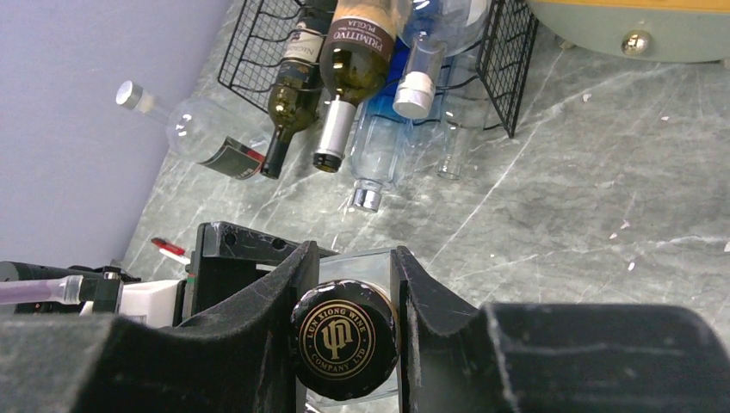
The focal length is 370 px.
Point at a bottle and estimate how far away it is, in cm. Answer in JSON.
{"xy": [295, 94], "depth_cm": 54.6}
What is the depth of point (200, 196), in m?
0.705
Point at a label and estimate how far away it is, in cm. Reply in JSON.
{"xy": [237, 161], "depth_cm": 55.9}
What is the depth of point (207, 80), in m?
0.805
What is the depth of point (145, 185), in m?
0.804
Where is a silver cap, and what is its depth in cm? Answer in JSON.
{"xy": [366, 198], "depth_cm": 44.7}
